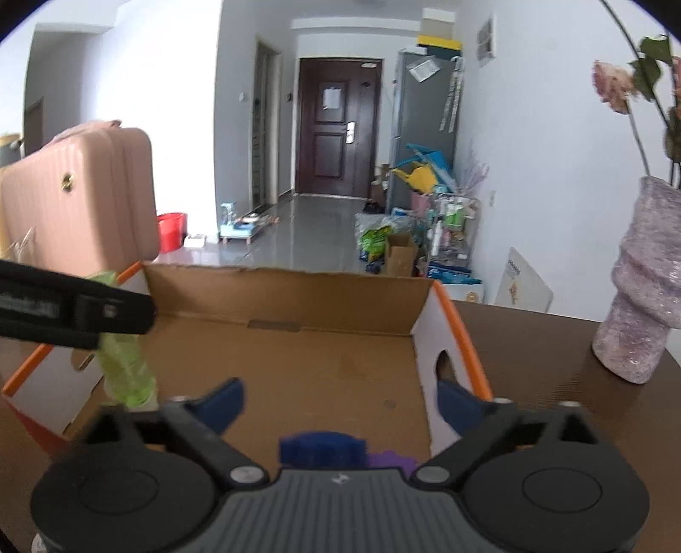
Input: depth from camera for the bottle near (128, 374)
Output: Approx. 0.16 m.
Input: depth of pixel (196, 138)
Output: Approx. 2.19 m.
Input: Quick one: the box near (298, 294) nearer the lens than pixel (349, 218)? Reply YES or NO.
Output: YES.
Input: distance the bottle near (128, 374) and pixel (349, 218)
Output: Approx. 3.56 m.
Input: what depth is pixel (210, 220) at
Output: Approx. 2.58 m.
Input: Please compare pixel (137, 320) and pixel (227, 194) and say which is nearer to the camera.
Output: Pixel (137, 320).
